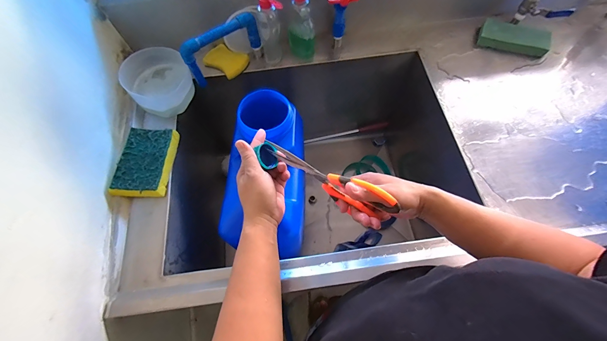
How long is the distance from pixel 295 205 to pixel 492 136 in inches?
17.45

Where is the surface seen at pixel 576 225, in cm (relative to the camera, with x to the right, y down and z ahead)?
(49.4, 10.0, 49.4)

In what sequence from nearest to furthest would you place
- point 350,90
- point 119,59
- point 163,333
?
point 163,333
point 119,59
point 350,90

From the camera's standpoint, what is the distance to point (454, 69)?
65.1cm

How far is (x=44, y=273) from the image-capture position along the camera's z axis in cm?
35.8

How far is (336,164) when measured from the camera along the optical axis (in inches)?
42.34

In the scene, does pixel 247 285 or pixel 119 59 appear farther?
pixel 119 59

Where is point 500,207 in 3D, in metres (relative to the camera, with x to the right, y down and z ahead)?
(0.369, 0.070, 0.512)

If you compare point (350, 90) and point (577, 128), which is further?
point (350, 90)

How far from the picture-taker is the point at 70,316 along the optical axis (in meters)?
0.386

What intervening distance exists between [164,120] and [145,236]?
0.871 ft

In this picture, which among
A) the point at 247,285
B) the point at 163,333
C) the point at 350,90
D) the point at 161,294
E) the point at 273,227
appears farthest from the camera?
the point at 350,90

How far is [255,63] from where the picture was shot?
2.288ft

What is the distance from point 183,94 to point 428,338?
63.8cm

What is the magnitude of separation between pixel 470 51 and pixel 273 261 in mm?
698

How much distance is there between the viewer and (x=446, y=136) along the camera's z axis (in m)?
0.621

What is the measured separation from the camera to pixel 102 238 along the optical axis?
0.479 meters

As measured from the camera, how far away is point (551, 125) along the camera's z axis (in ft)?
1.920

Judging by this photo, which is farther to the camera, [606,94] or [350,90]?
[350,90]

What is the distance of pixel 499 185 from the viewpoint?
533 mm

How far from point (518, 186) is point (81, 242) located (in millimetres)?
779

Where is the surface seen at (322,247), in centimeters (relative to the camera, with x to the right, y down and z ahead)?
(5.9, 24.1, 85.5)

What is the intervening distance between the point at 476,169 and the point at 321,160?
23.50 inches
